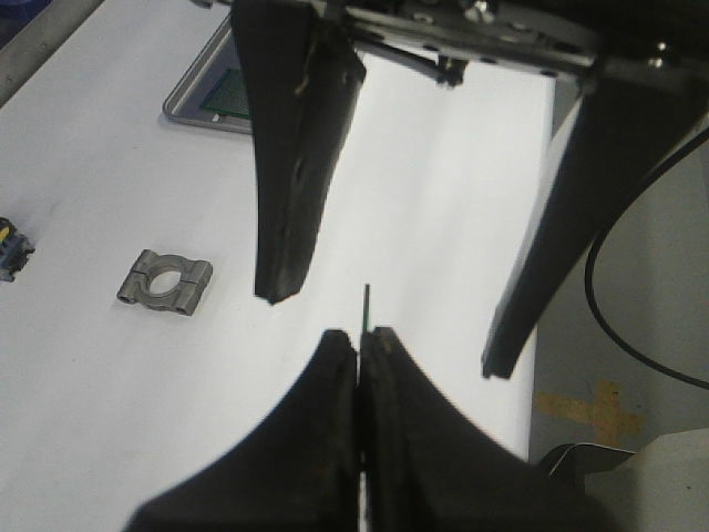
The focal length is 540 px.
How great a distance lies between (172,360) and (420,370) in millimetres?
278

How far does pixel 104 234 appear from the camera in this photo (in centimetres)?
40.8

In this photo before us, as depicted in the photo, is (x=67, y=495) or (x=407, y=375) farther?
(x=67, y=495)

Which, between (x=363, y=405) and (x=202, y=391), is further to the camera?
(x=202, y=391)

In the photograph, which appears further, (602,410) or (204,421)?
(602,410)

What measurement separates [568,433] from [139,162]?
0.959 m

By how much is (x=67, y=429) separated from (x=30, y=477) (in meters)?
0.029

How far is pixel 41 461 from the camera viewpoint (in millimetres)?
311

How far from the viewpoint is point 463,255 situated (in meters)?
0.378

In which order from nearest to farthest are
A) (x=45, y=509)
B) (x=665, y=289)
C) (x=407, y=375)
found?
(x=407, y=375), (x=45, y=509), (x=665, y=289)

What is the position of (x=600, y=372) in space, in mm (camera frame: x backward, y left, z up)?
(-1138, -511, -273)

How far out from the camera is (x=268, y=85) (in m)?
0.123

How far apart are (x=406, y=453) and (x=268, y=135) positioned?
0.079m

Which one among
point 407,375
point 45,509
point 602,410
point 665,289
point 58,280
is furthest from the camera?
point 665,289

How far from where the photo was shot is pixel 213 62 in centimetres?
52.6

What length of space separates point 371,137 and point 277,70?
0.339m

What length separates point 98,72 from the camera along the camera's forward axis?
1.741 feet

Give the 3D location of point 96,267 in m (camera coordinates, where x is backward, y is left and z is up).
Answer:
(-0.390, 0.185, -0.019)

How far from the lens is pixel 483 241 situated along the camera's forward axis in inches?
15.14

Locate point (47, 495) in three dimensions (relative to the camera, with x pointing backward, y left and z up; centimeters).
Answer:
(-29.9, 16.9, -13.9)

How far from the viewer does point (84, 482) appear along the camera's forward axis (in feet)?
0.993

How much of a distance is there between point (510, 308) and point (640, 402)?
1152 millimetres

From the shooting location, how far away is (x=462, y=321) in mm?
347
